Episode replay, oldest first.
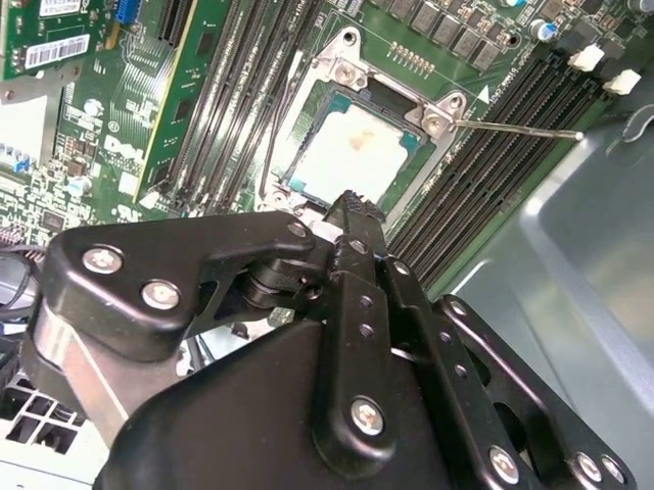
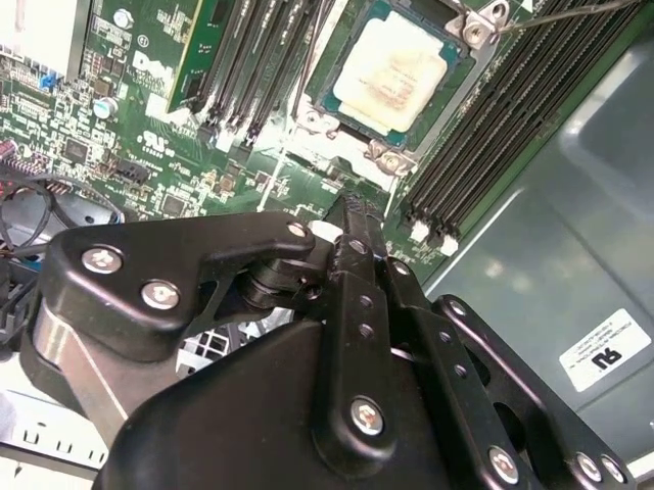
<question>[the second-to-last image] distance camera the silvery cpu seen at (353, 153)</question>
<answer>7.5 inches</answer>
